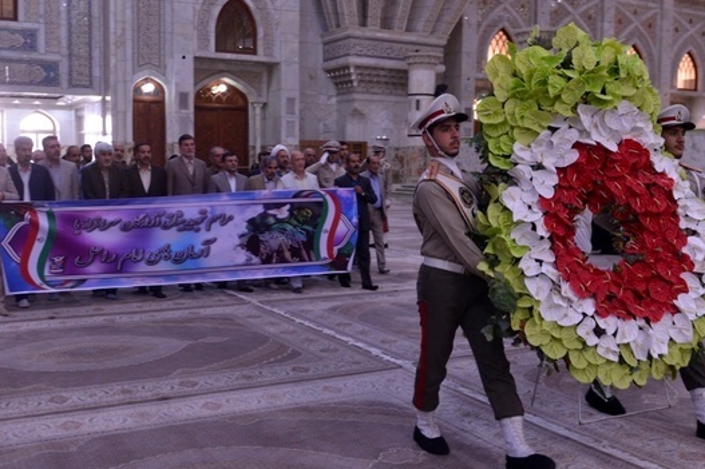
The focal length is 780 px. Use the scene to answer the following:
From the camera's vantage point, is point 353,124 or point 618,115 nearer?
point 618,115

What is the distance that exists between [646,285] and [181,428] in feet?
7.57

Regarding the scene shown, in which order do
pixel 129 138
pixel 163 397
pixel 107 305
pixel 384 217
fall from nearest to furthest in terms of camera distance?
pixel 163 397 < pixel 107 305 < pixel 384 217 < pixel 129 138

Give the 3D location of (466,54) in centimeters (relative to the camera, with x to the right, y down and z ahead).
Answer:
(317, -504, 2199)

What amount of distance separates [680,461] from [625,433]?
40 centimetres

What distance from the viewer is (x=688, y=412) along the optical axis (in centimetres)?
425

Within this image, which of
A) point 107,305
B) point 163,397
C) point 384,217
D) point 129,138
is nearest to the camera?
point 163,397

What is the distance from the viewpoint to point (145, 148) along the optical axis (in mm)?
7770

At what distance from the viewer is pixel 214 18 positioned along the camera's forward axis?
18.1 metres

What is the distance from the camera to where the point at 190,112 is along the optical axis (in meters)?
18.0

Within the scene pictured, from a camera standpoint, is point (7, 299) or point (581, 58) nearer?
point (581, 58)

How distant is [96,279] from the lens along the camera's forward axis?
7.28m

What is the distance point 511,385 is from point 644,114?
140 cm

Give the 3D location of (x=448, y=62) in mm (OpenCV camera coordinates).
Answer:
(2744, -4926, 22460)

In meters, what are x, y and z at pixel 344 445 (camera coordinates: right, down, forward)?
(-0.04, 0.98, 3.62)

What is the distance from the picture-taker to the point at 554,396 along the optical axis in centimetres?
450

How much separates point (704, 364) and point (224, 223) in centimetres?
505

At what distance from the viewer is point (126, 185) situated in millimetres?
7724

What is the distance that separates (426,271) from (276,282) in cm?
509

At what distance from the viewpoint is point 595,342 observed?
11.1 ft

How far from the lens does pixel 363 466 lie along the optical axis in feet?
11.1

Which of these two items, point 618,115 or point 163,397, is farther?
point 163,397

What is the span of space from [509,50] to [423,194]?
2.41ft
